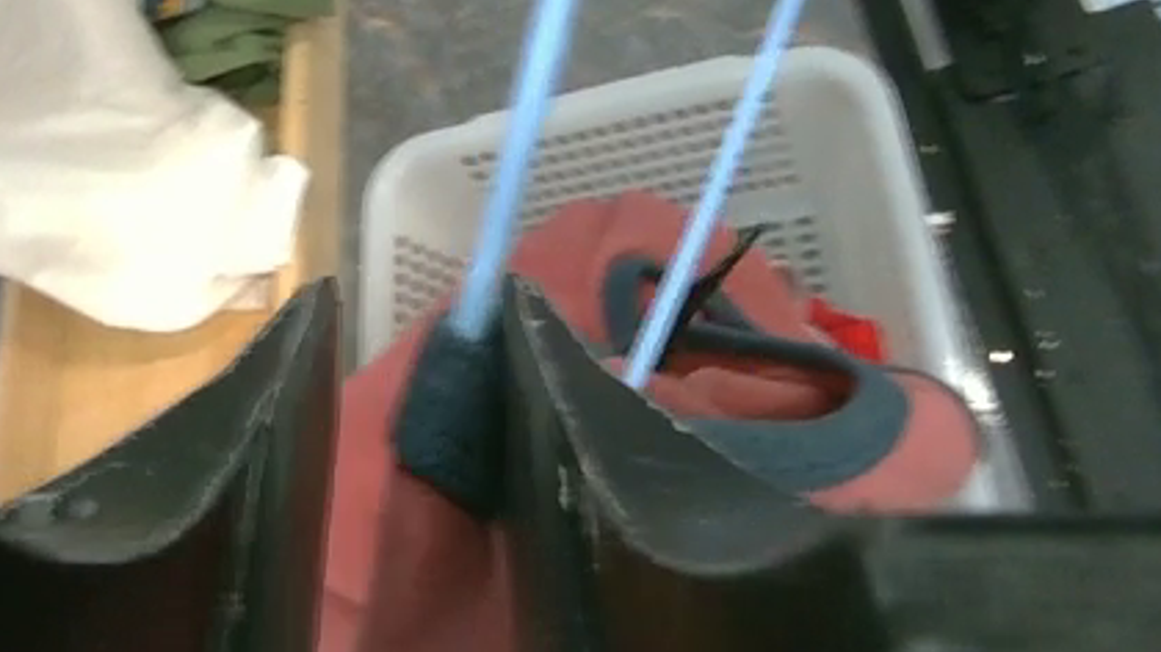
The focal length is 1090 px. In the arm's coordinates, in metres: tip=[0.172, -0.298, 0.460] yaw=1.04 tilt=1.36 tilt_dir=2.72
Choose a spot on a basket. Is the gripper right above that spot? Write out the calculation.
Basket: pixel (827, 172)
Spot straight below the gripper: (840, 578)
Offset right in the image ≈ 0.029 m
Offset up in the image ≈ 0.190 m
Image right, in the arm's axes = (cos(yaw), sin(yaw)) = (cos(1.04), sin(1.04)) = (0.506, 0.862)
Image up, in the arm's axes = (-sin(yaw), cos(yaw)) = (-0.862, 0.506)
Move = offset right * image right + offset up * image up = 0.029 * (0.506, 0.862) + 0.190 * (-0.862, 0.506) = (-0.149, 0.121) m
New position = tip + move = (0.172, -0.298) + (-0.149, 0.121) = (0.023, -0.177) m
Length of the move = sqrt((-0.149)^2 + 0.121^2) = 0.192 m
Lined up (within 0.02 m)? 0.192 >= 0.02, so no
